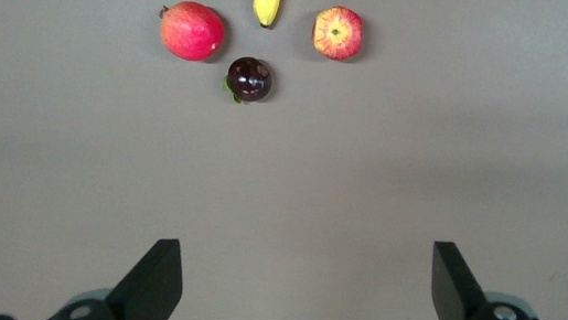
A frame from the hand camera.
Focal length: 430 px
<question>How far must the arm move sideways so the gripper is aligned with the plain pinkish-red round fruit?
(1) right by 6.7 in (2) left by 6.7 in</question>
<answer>(2)</answer>
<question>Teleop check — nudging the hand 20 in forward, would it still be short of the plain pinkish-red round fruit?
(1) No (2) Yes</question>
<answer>(1)</answer>
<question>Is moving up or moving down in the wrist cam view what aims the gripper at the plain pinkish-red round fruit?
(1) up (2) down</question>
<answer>(1)</answer>
